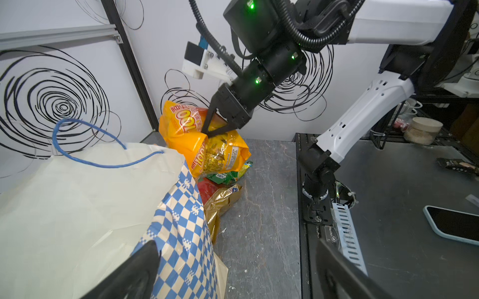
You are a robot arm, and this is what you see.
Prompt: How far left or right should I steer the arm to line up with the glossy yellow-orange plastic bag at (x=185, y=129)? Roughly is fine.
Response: Left by 9 centimeters

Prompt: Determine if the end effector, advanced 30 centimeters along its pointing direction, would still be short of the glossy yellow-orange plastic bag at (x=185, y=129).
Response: No

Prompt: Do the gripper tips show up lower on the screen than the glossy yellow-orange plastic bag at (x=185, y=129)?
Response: Yes

